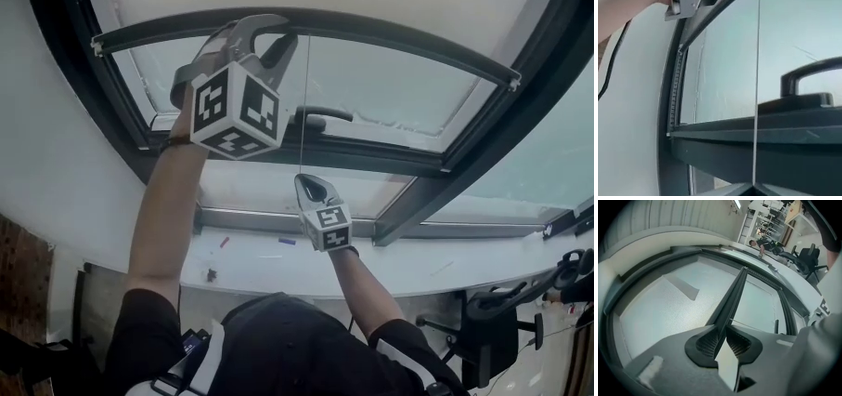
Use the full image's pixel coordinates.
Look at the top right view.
- the surface at column 832, row 133 z-depth: 0.078 m
- farthest of the surface at column 645, row 128 and the surface at column 774, row 171: the surface at column 645, row 128
- the surface at column 797, row 179 range from camera: 0.097 m
- nearer to lens (the surface at column 817, row 166 / the surface at column 686, row 78): the surface at column 817, row 166
- camera-to-surface at column 702, row 66 distance: 0.472 m
- estimated 3D distance, the surface at column 797, row 179 to the surface at column 645, row 128: 0.487 m
